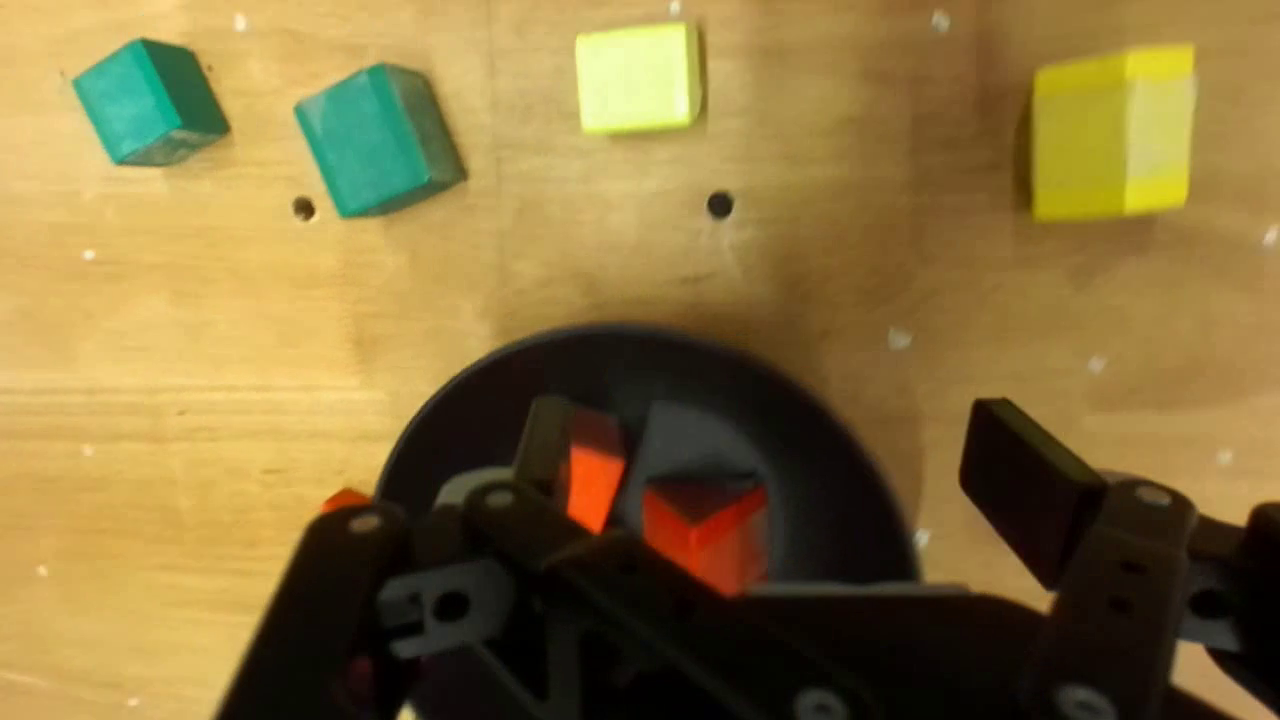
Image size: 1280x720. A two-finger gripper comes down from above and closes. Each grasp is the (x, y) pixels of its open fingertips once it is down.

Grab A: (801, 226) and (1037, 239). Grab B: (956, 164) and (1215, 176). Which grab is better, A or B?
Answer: B

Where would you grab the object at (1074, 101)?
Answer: [[975, 155], [1199, 127]]

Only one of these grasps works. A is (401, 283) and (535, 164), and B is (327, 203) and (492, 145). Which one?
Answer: B

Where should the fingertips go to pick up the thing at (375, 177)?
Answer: [[408, 29], [418, 253]]

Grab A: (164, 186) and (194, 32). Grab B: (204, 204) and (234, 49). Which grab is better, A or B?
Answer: A

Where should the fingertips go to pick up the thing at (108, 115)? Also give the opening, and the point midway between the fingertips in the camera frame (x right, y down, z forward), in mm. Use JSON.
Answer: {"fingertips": [[127, 36], [213, 180]], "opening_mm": 59, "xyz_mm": [-178, -96, 276]}

